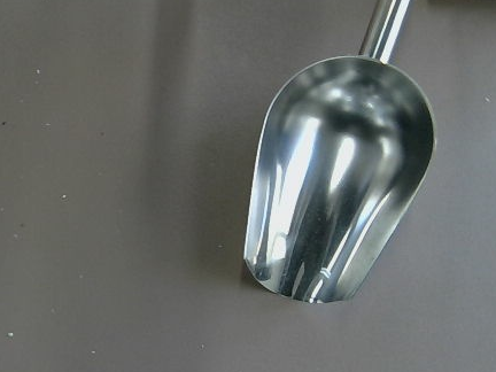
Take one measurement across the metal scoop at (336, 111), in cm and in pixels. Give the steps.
True size ≈ 9.2 cm
Edge pixels: (276, 94), (434, 139)
Size in the image = √((434 - 276)² + (139 - 94)²) = 164 px
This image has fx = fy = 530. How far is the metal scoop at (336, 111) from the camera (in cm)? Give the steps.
Distance from the camera = focal length × true size / size in the image = 530 × 9.2 / 164 = 29.7 cm
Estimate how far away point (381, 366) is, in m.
0.32
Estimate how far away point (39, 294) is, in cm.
34.6
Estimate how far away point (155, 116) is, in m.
0.36
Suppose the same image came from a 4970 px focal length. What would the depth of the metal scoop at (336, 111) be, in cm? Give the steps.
Distance from the camera = focal length × true size / size in the image = 4970 × 9.2 / 164 = 278.8 cm
